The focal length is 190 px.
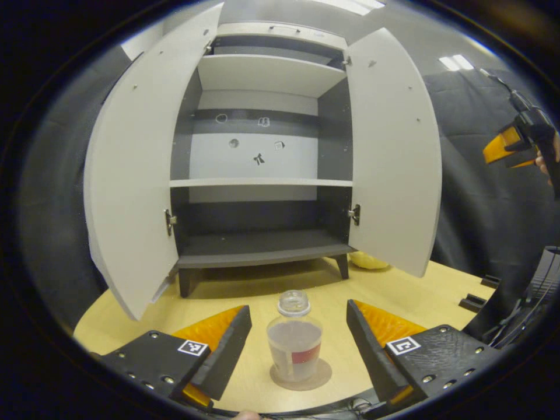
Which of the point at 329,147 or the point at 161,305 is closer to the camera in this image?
the point at 161,305

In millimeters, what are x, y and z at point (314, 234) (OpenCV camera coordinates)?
(122, 98, 646)

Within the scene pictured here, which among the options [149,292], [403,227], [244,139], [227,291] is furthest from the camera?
[244,139]

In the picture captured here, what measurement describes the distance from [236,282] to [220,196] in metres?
0.346

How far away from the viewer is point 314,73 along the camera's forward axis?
49.8 cm

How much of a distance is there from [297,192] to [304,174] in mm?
108

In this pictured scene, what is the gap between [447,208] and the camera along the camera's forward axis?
84.6 centimetres

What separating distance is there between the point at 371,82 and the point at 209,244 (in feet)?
2.427

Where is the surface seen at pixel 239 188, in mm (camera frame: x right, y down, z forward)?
(-149, -88, 668)

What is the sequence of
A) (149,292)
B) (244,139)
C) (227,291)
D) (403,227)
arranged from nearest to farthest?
(149,292) → (403,227) → (227,291) → (244,139)

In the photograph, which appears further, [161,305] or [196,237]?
[196,237]

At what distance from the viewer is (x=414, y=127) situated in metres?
0.277

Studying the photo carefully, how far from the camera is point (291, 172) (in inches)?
29.42

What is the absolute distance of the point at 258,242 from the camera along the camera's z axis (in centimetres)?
57.8

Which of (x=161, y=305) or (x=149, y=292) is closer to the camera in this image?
(x=149, y=292)

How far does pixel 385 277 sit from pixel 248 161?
694 mm

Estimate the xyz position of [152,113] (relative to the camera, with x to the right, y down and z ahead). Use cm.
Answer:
(-23.3, -19.5, 23.2)

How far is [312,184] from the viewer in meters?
0.459

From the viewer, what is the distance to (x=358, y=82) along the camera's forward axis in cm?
41.9

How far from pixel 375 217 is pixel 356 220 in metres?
0.074

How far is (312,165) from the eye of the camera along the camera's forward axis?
2.502ft

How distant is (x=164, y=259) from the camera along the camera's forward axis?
321 millimetres

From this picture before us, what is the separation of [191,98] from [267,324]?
30.80 inches
